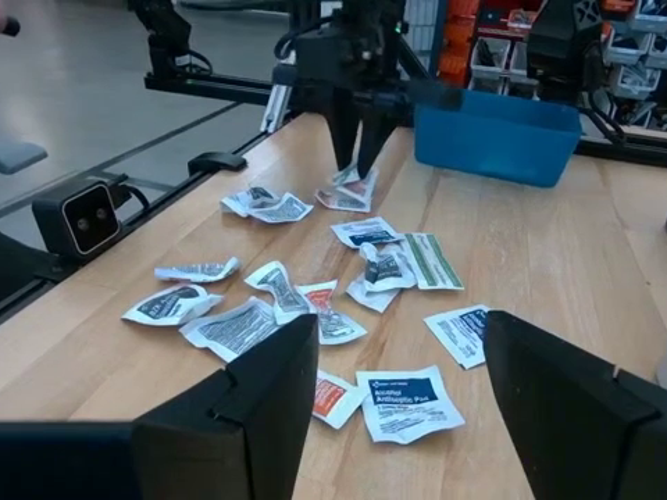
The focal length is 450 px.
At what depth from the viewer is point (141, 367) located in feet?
0.861

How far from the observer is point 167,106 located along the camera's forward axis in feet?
10.449

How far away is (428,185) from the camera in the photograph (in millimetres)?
488

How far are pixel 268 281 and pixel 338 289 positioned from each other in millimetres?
50

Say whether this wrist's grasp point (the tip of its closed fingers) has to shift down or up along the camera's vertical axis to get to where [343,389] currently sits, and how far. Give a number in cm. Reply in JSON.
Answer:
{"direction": "down", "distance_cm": 5.9}

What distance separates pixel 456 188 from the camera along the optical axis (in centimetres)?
48.9

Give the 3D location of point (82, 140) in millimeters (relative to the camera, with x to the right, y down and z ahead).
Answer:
(-1418, -618, 2613)

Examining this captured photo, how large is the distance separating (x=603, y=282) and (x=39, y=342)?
1.316 feet

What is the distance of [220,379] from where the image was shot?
0.233 feet

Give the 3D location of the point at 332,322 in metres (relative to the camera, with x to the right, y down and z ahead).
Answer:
(0.000, 0.048, 0.295)

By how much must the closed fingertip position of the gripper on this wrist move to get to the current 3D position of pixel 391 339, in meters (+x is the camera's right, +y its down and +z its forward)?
(0.021, 0.039, 0.179)

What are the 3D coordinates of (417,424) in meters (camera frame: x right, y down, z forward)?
(0.044, 0.091, 0.232)

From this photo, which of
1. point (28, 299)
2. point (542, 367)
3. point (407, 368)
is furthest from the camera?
point (28, 299)

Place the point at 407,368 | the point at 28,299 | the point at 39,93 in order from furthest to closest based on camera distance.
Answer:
the point at 39,93 > the point at 28,299 > the point at 407,368

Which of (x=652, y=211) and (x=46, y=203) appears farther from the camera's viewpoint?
(x=652, y=211)

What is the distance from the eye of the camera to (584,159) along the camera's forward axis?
582 mm

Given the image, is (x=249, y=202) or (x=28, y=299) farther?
(x=249, y=202)

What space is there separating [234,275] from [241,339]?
71mm

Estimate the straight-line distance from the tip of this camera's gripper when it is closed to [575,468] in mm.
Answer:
49

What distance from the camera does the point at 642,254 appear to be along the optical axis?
386 millimetres

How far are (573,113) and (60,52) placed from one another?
15.776 feet

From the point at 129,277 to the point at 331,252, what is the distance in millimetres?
152

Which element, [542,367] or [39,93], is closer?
[542,367]

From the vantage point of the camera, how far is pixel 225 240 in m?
0.379

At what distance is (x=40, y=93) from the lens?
3.295 metres

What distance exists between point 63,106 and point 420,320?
11.506 ft

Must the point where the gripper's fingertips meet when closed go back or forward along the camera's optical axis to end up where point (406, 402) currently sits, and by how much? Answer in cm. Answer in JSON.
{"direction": "forward", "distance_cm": 13.7}
